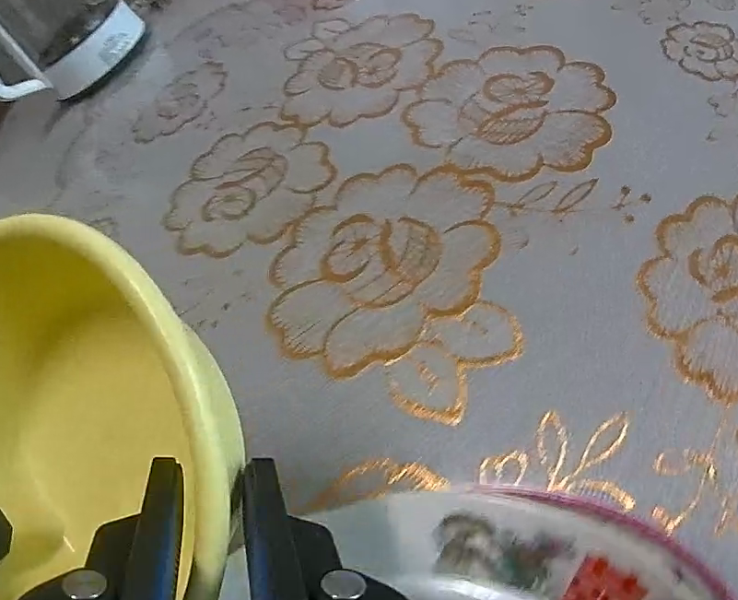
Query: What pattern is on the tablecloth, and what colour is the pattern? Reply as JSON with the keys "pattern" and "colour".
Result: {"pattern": "flowers and leaves", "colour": "gold"}
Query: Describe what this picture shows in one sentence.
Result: A dark gripper has its two fingers on either side of a yellow bowl's rim, next to a white dish with a pink edge on a table covered with a flowered cloth.
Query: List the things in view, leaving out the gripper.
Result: Yellow bowl, white dish with pink rim, clear container with white base, tablecloth
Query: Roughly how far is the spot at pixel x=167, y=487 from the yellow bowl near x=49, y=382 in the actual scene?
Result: 79 millimetres.
